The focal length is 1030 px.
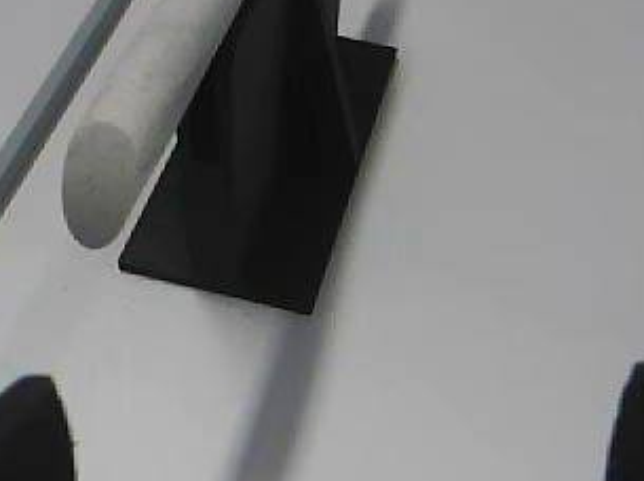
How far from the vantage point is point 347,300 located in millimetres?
397

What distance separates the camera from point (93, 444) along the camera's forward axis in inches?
13.98

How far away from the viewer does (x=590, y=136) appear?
45.6cm

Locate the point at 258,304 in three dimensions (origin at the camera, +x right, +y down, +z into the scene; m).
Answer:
(-0.024, 0.024, 0.394)

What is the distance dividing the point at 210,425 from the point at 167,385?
0.023 m

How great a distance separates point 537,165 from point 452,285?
3.05 inches

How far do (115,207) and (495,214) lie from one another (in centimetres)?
21.9

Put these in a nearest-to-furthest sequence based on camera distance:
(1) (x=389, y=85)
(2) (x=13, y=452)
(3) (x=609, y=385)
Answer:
(2) (x=13, y=452), (3) (x=609, y=385), (1) (x=389, y=85)

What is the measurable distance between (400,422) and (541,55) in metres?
0.212

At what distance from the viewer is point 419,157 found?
445 mm

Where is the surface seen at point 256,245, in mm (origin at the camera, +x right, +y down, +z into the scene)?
(-26, 2, 406)

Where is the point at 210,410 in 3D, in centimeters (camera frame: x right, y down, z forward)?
(-3.9, 6.0, 36.5)

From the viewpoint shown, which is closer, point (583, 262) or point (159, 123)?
point (159, 123)

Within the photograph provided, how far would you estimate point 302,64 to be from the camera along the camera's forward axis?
397 mm

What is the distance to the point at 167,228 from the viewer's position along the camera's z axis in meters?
0.410

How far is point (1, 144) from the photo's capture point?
43.1 centimetres

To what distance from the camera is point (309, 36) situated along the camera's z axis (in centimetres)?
38.7

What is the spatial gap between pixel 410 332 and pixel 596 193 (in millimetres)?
110

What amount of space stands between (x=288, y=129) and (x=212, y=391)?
0.109m

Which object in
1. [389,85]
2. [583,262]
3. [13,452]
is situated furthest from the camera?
[389,85]

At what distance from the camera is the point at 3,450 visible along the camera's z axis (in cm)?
9.8

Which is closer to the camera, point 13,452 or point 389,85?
point 13,452

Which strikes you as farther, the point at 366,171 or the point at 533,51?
the point at 533,51
